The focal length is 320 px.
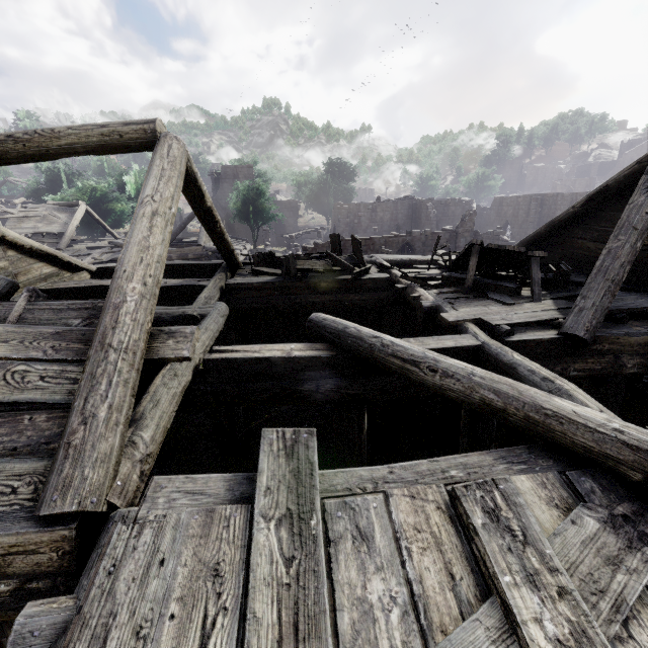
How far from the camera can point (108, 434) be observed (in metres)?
2.64

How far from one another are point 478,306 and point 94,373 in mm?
6092

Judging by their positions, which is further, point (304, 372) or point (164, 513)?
point (304, 372)

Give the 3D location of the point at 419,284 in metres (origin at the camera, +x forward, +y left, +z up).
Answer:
(7.66, -2.26, 0.95)

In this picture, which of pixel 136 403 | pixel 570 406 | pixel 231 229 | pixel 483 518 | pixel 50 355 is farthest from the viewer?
pixel 231 229

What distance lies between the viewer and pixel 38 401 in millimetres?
2941

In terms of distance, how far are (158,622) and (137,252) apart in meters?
3.30

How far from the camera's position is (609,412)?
130 inches

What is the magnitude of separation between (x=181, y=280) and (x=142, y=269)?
17.3 feet

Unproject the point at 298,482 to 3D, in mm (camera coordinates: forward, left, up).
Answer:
(2502, 199, -1224)

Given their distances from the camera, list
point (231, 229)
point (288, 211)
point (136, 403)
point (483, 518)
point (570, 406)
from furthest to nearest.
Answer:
point (231, 229) → point (288, 211) → point (136, 403) → point (570, 406) → point (483, 518)

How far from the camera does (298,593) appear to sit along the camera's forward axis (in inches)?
76.5

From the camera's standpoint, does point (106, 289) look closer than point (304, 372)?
No

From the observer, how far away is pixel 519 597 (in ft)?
6.22

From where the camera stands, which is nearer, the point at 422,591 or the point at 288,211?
the point at 422,591

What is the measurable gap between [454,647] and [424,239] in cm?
2400

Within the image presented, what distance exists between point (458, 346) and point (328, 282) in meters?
4.26

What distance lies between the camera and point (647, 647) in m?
1.83

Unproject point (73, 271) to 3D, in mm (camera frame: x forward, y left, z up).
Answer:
(9414, 7281, 1515)

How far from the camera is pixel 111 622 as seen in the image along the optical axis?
1893mm

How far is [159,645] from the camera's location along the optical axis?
1.80 meters

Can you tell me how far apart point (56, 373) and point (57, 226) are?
88.9ft

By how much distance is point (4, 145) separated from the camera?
4.95 m
